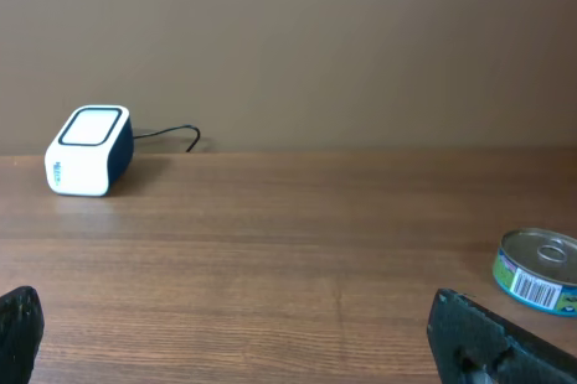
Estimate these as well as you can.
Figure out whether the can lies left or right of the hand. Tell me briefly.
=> I'm going with right.
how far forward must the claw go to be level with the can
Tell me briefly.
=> About 19.3 cm.
